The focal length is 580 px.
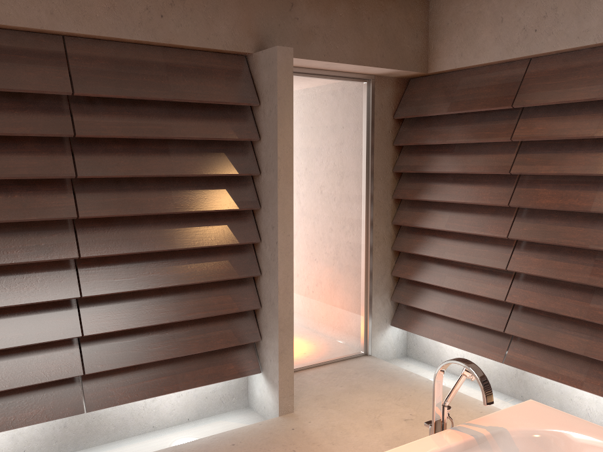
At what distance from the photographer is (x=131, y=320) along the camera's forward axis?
2.89m

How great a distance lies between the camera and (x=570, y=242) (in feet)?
10.2

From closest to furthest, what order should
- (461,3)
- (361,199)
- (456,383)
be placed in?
1. (456,383)
2. (461,3)
3. (361,199)

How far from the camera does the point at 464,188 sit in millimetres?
3721

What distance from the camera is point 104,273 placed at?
9.26 feet

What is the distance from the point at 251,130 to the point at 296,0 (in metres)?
0.82

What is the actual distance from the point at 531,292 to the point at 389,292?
115 cm

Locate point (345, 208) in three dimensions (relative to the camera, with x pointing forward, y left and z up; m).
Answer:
(4.03, -0.30, 0.12)

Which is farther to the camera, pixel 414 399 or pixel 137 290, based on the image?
pixel 414 399

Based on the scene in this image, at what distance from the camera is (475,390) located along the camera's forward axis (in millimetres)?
3774

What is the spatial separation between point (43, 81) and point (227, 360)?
1728 mm

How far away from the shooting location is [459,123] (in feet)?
12.3

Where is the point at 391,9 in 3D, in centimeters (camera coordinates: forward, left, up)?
(373, -58, 139)

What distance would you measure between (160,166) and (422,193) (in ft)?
6.18

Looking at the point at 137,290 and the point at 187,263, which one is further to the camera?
the point at 187,263

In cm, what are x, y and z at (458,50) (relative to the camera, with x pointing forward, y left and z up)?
(373, -101, 112)

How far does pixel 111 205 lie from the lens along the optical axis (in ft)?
9.15

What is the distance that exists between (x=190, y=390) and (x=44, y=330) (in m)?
0.95

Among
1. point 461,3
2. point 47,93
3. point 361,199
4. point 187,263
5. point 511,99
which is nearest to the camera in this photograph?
point 47,93

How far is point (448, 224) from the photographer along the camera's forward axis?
12.5 feet

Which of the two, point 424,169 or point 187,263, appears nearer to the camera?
point 187,263

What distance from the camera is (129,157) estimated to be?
284cm

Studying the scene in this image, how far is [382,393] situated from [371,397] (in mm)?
94
